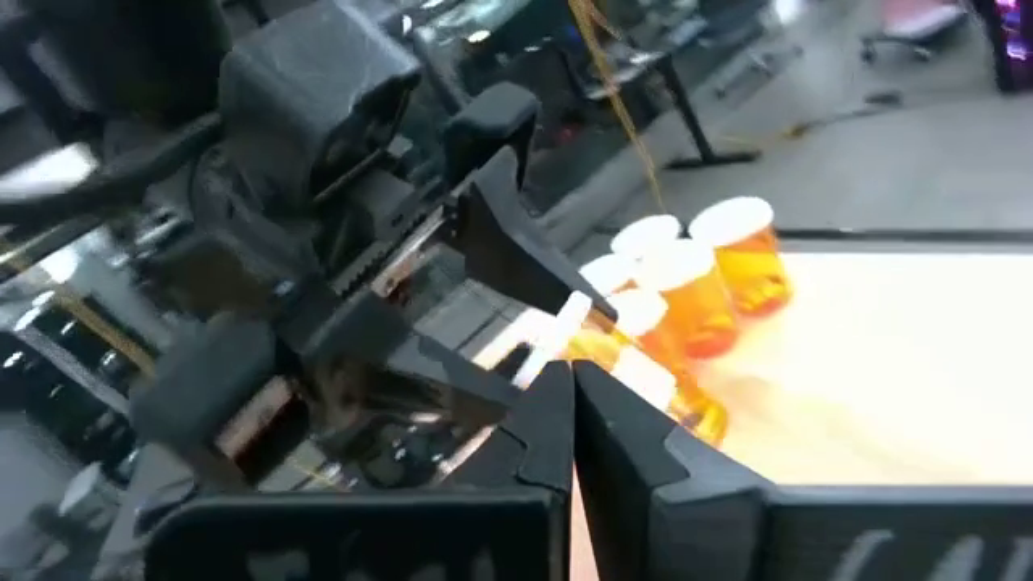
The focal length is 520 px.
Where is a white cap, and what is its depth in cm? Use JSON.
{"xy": [736, 217], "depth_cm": 33.0}
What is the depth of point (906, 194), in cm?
202.7
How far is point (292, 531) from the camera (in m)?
0.035
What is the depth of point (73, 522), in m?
2.179
